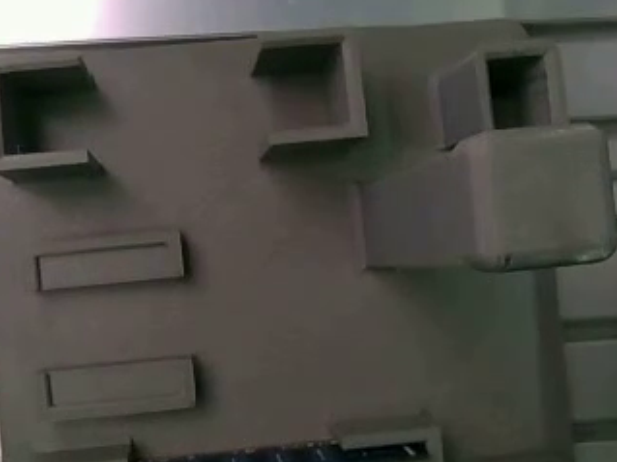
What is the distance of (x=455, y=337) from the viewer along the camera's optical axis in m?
0.30

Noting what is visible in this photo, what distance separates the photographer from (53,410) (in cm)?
26.5

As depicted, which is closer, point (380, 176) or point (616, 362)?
point (380, 176)

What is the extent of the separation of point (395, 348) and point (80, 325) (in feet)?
0.39

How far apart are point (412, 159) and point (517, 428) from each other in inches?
4.33

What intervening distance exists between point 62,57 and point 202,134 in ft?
0.21

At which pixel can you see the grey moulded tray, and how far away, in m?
(215, 145), 0.289 m

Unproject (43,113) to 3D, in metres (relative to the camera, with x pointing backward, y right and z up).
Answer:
(-0.279, -0.100, 0.045)

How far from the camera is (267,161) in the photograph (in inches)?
11.47

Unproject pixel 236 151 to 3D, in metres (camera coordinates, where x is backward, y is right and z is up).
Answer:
(-0.290, -0.028, 0.030)

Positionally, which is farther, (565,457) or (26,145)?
(565,457)

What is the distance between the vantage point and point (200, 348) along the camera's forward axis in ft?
0.94

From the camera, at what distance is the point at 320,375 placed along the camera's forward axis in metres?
0.29

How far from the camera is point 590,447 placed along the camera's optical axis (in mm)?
318

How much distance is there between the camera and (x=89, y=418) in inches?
10.50

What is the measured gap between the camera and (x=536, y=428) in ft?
1.00

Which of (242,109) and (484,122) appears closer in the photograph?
(484,122)

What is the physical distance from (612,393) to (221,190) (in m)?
0.17
